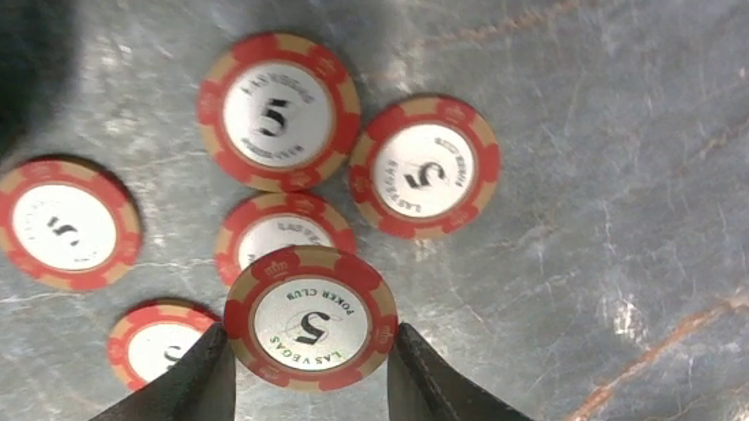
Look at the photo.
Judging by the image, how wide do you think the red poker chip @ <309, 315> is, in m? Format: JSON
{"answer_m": 0.039}

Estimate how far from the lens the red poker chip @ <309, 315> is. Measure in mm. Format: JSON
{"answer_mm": 132}

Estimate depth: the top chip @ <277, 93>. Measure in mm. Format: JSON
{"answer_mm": 143}

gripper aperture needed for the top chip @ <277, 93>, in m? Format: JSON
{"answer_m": 0.040}

